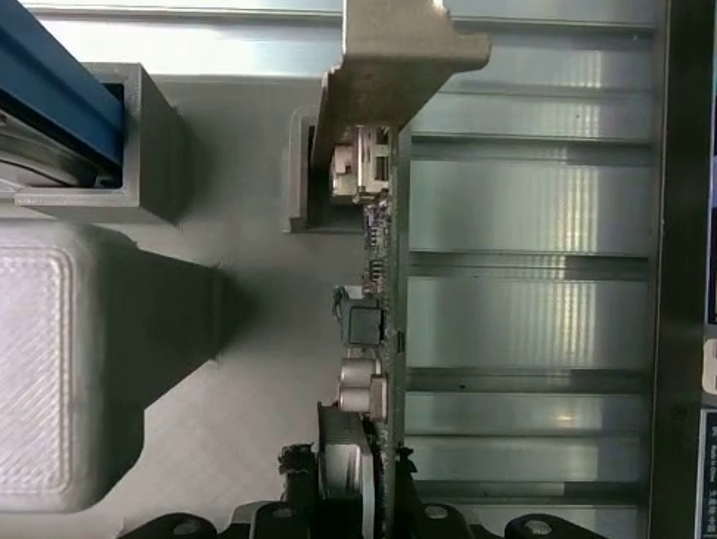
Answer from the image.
The range from the camera to point (298, 527) is 99 millimeters.
In the depth comparison of point (28, 25) and point (148, 121), the closer one is point (28, 25).
Along the optical axis, point (514, 253) is offset behind point (111, 207) by 52 millimeters.
